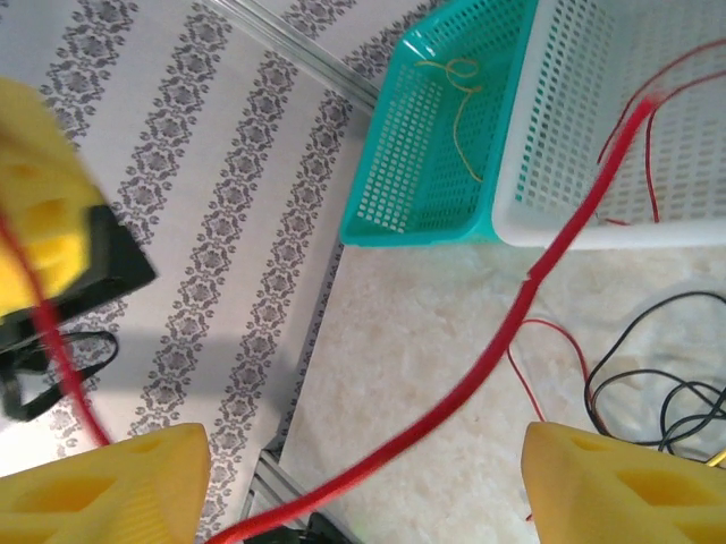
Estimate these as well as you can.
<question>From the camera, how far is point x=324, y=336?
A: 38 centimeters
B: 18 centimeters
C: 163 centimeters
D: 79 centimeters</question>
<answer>D</answer>
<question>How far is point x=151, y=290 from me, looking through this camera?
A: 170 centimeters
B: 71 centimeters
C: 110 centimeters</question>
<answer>B</answer>
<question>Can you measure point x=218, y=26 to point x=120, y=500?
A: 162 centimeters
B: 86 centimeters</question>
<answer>B</answer>
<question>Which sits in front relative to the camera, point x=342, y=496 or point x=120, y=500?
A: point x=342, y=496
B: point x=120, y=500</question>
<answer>B</answer>
